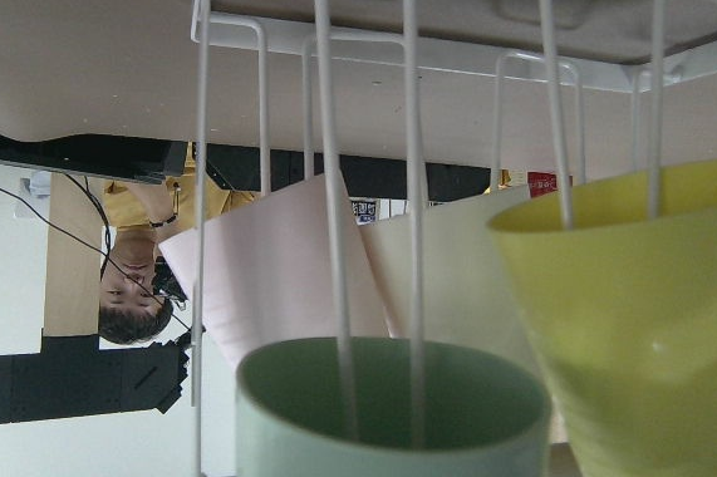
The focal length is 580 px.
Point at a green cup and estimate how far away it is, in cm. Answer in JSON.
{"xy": [486, 447], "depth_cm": 11.9}
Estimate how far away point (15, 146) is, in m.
0.555
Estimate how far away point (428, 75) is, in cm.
33.1
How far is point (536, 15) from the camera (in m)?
0.235
